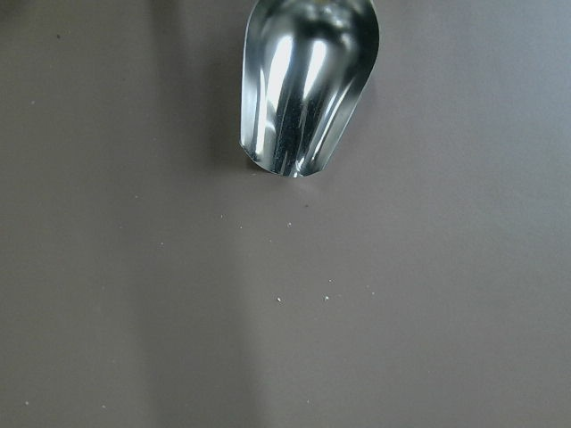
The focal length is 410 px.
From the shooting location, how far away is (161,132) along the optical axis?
0.337 meters

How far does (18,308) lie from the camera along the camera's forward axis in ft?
1.124

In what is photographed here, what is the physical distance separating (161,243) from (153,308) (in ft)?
0.175

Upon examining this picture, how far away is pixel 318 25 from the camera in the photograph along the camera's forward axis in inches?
12.03

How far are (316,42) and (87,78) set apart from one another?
18.8 centimetres

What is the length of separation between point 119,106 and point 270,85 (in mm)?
127

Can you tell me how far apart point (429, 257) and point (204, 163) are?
19.7 centimetres

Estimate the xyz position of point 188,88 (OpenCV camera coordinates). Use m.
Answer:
(-0.080, -0.101, 0.336)

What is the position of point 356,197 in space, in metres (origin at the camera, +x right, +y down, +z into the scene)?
(0.056, -0.012, 0.334)

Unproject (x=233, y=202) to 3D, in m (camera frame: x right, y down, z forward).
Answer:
(-0.043, -0.008, 0.336)

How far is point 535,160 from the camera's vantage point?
328 mm

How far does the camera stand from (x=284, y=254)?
1.102 ft

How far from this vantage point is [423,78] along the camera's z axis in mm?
330

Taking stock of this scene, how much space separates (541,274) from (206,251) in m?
0.270

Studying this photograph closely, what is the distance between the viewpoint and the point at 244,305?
1.107 ft

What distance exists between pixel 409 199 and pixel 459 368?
0.470 feet

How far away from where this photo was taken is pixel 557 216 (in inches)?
12.95

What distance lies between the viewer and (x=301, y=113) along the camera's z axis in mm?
316
